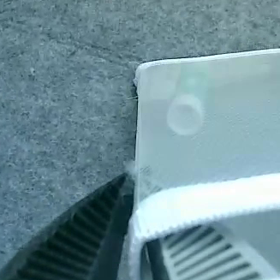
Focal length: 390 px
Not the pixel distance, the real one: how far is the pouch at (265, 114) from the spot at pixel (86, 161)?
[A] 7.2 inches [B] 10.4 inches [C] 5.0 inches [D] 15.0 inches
C
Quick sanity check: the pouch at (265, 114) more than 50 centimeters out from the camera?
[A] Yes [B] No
B
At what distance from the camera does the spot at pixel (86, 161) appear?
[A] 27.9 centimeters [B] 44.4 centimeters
A
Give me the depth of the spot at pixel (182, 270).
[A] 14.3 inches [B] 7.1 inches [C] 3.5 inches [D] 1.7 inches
C
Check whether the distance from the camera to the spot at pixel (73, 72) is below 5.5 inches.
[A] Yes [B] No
B
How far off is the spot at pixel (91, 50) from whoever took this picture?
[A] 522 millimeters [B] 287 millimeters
B
